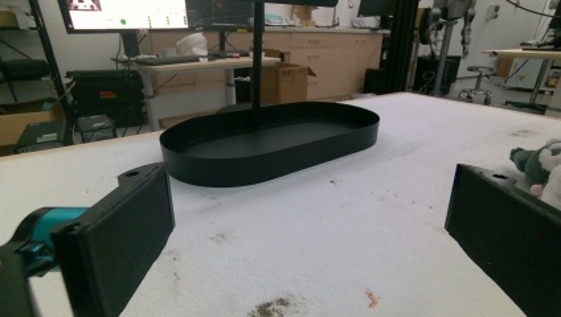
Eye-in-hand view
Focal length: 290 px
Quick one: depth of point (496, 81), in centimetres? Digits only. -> 413.3
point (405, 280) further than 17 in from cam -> Nope
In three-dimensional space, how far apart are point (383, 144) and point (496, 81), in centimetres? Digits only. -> 492.9
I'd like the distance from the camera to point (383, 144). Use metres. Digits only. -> 0.381
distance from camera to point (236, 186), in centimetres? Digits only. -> 27.5
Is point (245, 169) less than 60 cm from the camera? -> Yep
